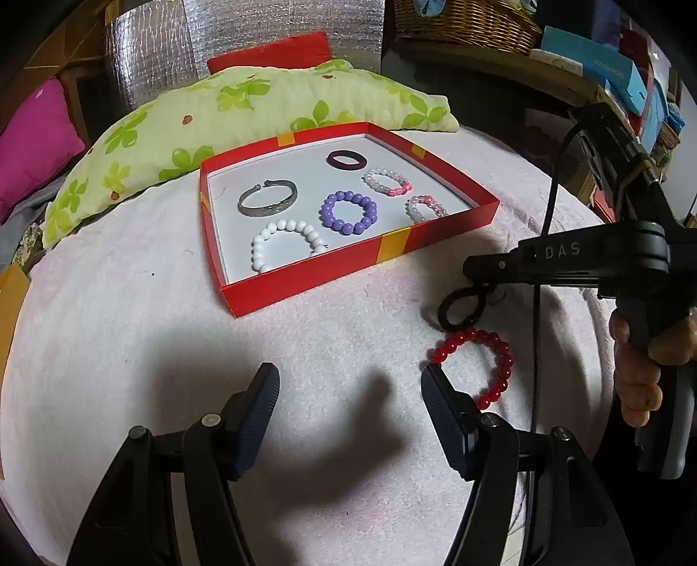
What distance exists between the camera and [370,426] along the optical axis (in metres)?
0.136

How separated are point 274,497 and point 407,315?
141 millimetres

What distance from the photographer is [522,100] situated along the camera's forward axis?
57.5cm

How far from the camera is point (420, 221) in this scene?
0.231 metres

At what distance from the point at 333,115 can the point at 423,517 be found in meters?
0.516

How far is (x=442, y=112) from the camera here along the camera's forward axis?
43.1cm

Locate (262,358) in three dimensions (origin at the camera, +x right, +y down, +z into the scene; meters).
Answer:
(-0.053, 0.037, 0.158)

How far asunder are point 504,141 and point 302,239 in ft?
3.071

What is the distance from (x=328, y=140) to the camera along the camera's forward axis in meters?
0.357

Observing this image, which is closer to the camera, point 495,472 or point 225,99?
point 495,472

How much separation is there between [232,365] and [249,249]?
10.2cm

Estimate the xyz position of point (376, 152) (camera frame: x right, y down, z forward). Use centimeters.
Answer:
(3.9, -20.6, 33.6)

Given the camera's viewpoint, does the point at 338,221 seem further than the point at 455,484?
Yes

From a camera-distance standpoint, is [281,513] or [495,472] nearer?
[495,472]

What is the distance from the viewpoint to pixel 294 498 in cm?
11.1

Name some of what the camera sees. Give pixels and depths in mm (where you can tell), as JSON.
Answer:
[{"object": "red box", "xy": [341, 263], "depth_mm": 183}, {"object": "green floral pillow", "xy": [261, 100], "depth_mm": 334}, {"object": "silver cuff", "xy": [268, 198], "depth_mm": 259}, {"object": "thin black bangle", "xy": [444, 310]}, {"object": "wicker basket", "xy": [471, 21]}, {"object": "dark bangle", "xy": [346, 160]}]

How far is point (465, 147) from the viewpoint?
42.0cm

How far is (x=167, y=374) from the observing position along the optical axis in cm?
14.7
